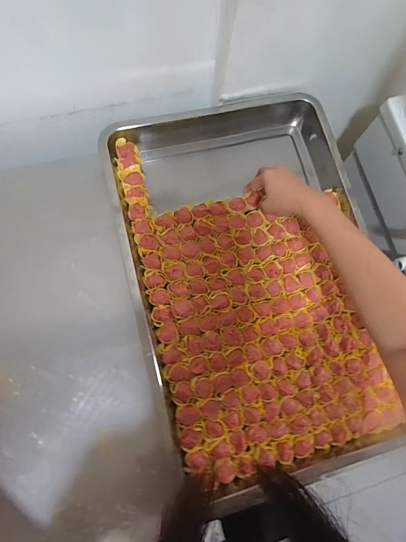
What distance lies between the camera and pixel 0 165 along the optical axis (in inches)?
23.27

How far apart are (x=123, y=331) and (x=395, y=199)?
0.532 metres

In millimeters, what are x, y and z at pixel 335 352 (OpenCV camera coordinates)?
(204, 124, 487)

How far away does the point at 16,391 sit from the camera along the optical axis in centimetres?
48.7

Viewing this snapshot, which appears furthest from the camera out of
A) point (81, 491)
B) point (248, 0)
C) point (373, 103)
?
point (373, 103)

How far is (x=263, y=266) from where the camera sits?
0.519 m

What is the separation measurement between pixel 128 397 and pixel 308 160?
511mm

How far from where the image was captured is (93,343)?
1.664ft

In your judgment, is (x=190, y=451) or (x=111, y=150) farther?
(x=111, y=150)

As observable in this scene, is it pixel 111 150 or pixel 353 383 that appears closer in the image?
pixel 353 383

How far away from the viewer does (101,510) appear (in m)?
0.465

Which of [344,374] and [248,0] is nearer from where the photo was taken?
[248,0]

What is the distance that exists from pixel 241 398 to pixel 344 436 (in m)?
0.160

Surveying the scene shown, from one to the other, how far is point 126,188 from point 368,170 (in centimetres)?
47.2

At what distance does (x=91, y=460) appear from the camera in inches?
18.91

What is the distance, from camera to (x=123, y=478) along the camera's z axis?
1.555 ft

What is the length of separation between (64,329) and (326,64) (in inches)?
24.45

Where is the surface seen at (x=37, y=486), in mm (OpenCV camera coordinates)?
(-229, 301, 463)

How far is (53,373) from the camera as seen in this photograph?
1.634ft

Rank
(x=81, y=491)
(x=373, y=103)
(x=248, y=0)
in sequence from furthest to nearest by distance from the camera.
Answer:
(x=373, y=103) > (x=81, y=491) > (x=248, y=0)

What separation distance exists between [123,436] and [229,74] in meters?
0.574

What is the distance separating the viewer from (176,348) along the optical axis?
1.586 ft

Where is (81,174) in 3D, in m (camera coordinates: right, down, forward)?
(-0.196, -0.157, 0.542)
